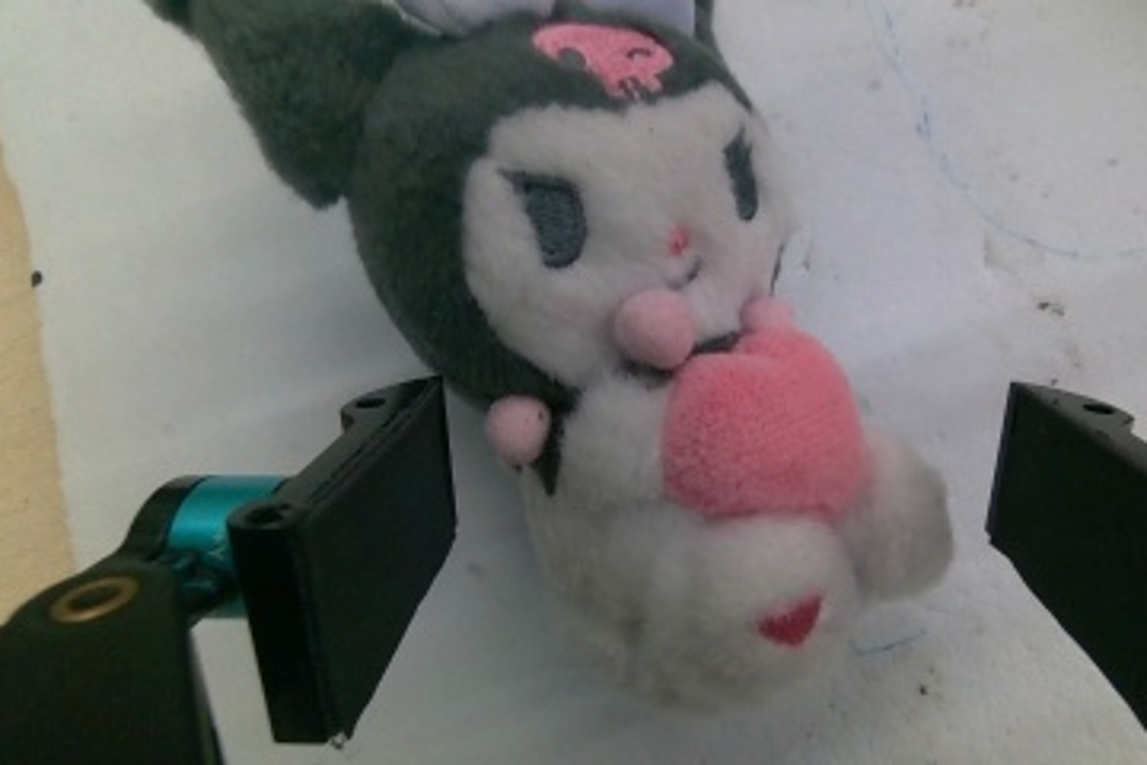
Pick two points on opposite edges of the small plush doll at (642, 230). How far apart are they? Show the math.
Real size ≈ 5.5 cm
Edge pixels: (435, 368), (772, 145)
Size in the image = √((772 − 435)² + (368 − 145)²) = 404 px
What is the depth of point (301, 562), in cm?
6.3
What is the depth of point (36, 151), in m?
0.145
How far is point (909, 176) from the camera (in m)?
0.135
